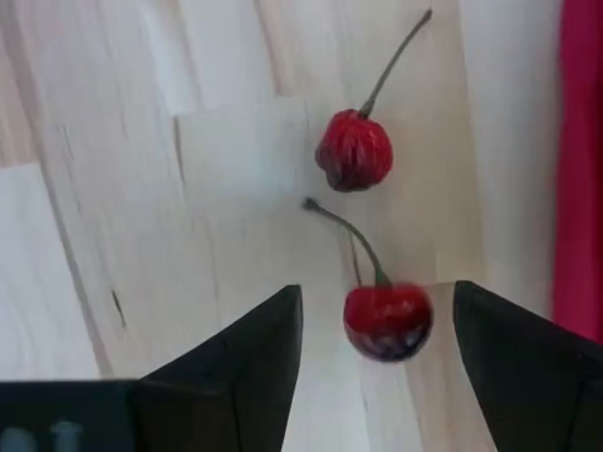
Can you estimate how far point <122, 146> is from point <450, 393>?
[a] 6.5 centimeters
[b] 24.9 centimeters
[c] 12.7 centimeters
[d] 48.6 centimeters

c

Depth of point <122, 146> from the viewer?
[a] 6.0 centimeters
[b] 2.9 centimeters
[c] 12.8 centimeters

c

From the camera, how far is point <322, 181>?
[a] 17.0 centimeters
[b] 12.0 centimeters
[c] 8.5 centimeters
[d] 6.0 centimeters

b

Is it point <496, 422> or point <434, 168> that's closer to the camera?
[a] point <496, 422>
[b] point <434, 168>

a

